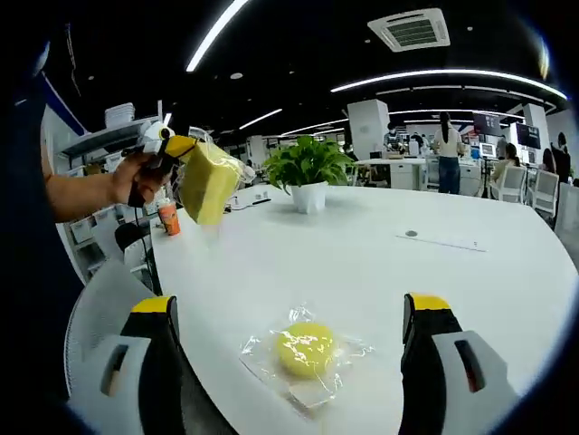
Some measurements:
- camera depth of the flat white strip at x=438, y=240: 16.2 in
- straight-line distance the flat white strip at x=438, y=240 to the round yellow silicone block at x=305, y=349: 18.1 in
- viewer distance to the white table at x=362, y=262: 16.3 in
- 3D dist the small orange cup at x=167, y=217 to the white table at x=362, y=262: 33.2 in
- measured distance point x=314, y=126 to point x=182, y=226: 226.6 in
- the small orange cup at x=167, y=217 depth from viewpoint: 30.6 in
